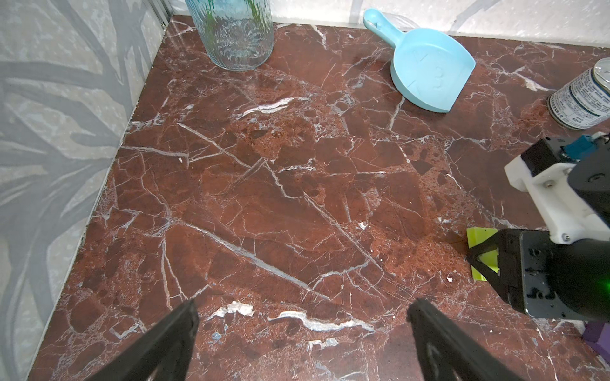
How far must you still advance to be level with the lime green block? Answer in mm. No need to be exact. 158 mm
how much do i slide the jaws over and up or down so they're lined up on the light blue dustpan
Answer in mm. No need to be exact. right: 231 mm, then up: 103 mm
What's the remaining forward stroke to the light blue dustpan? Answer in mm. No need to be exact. 371 mm
